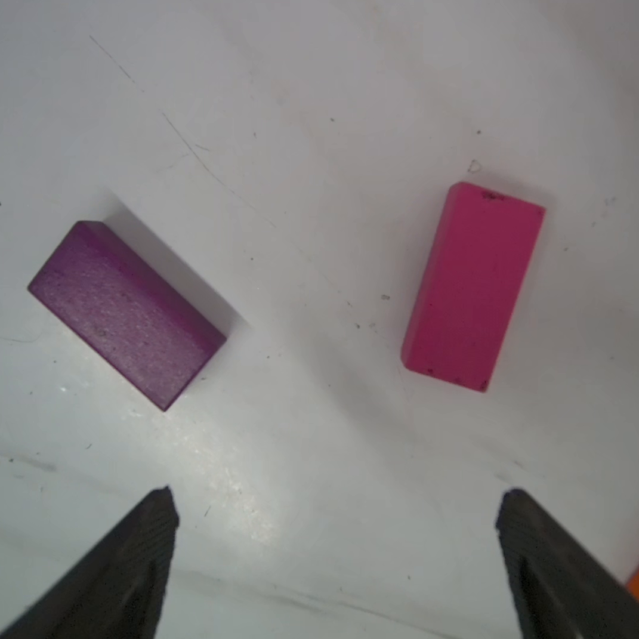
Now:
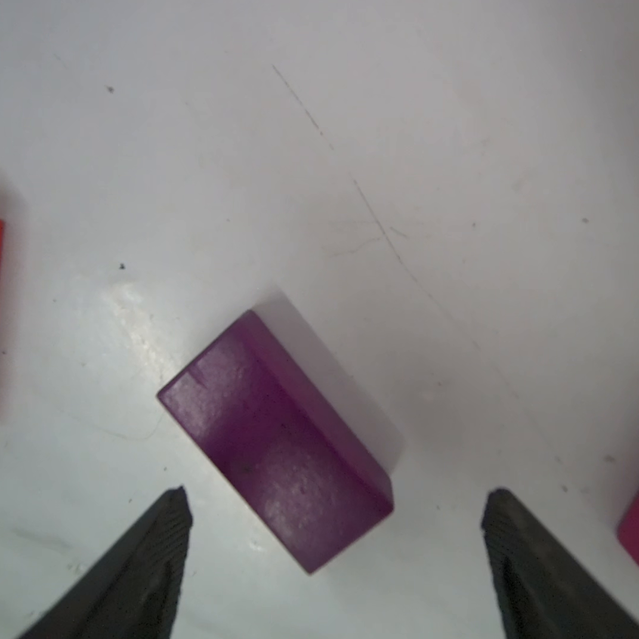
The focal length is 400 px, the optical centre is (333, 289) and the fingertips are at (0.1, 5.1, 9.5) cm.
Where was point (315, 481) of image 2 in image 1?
[154, 334]
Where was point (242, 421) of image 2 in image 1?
[93, 297]
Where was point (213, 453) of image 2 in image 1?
[74, 325]
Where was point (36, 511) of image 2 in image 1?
out of view
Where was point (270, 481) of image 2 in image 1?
[121, 340]
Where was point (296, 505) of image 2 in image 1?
[143, 356]
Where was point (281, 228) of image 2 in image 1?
[115, 155]
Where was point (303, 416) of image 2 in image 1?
[138, 286]
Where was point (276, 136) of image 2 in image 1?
[101, 88]
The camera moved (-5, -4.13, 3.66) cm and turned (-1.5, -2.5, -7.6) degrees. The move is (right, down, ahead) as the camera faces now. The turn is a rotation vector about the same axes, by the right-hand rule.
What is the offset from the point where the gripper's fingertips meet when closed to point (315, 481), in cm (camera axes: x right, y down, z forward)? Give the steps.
In image 1: (154, 334)
Lens distortion: small
Without the rotation = (154, 334) rotated by (1.5, 2.5, 7.6) degrees = (171, 300)
Shift in y = 300 - 481 = -181 px
Pixels from centre = 300 - 289 = 11 px
Depth = (focal length × move down - pixels from centre × move ahead) / shift = (400 × (-4.13) - 11 × 3.66) / (-181) = (-1652 - 40.26) / (-181) = -1692.26 / (-181) = 9.3 cm
Right of the camera ≈ -0.4 cm
Down from the camera ≈ 4.2 cm
From the fingertips = (right, down, depth) - fingertips = (-0.4, 4.2, 9.3) - (0.1, 5.1, 9.5) = (-0.5, -0.9, -0.2) cm
If I closed now, would that point be between the fingertips? yes
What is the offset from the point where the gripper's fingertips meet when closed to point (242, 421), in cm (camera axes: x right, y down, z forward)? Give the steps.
In image 1: (93, 297)
Lens distortion: small
Without the rotation = (93, 297) rotated by (1.5, 2.5, 7.6) degrees = (118, 257)
Shift in y = 257 - 421 = -164 px
Pixels from centre = 257 - 289 = -32 px
Depth = (focal length × move down - pixels from centre × move ahead) / shift = (400 × (-4.13) - (-32) × 3.66) / (-164) = (-1652 - (-117.12)) / (-164) = -1534.88 / (-164) = 9.4 cm
Right of the camera ≈ -2.1 cm
Down from the camera ≈ 2.9 cm
From the fingertips = (right, down, depth) - fingertips = (-2.1, 2.9, 9.4) - (0.1, 5.1, 9.5) = (-2.2, -2.2, -0.1) cm
If I closed now, would that point be between the fingertips? no
